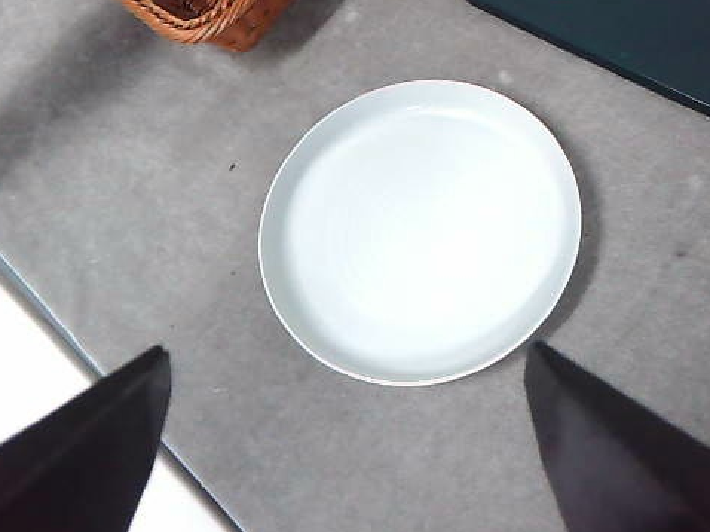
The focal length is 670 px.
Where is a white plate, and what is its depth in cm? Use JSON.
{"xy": [421, 229], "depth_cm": 39.0}
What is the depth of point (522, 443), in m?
0.332
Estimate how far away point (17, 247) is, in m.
0.487
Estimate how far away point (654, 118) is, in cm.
37.7
